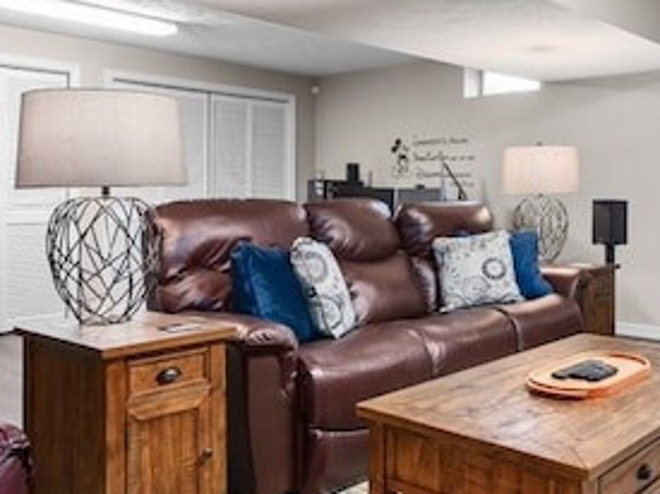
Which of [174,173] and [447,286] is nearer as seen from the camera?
[174,173]

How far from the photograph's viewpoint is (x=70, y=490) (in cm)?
235

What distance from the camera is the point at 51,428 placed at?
2.43 metres

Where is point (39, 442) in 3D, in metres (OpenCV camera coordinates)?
(-0.87, 0.60, 2.50)

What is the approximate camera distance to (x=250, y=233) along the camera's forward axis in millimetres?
3201

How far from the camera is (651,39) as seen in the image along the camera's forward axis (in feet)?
13.2

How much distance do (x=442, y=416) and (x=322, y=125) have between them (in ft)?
20.7

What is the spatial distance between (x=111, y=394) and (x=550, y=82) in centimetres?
459

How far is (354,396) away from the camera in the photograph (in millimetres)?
2621

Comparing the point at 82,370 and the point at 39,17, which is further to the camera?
the point at 39,17

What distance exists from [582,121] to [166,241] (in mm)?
3752

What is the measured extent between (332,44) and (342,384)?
4.21 meters

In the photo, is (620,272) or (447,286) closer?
(447,286)

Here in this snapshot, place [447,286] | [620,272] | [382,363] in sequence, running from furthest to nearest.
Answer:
[620,272] > [447,286] > [382,363]

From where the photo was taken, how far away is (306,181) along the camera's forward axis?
800 centimetres

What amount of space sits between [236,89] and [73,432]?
542 centimetres

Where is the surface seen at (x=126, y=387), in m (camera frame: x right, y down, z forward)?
(-0.55, 0.38, 2.19)

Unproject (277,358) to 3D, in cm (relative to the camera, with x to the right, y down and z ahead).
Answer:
(-16, 37, 255)

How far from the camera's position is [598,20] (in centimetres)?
363

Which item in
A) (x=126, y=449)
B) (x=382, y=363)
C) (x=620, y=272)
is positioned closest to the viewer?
(x=126, y=449)

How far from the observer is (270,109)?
7.63 metres

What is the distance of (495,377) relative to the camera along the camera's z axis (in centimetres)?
229

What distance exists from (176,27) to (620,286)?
13.1 feet
